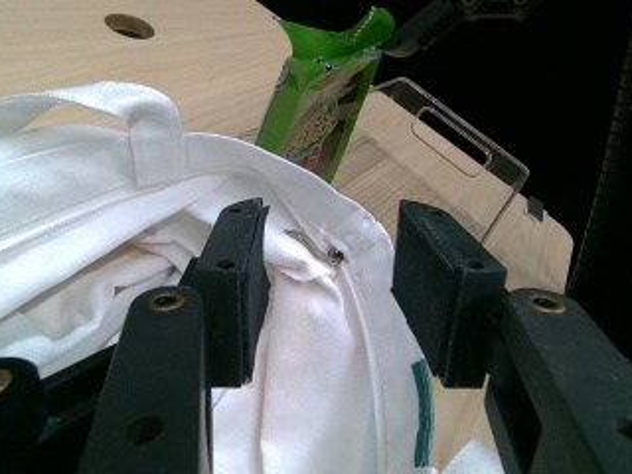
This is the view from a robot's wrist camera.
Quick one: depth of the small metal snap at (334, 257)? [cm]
22.6 centimetres

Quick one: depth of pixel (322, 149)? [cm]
30.3 centimetres

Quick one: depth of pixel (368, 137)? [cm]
49.4 centimetres

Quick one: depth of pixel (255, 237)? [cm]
9.4 centimetres

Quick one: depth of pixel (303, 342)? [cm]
21.3 centimetres

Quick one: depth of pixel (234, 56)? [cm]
48.9 centimetres

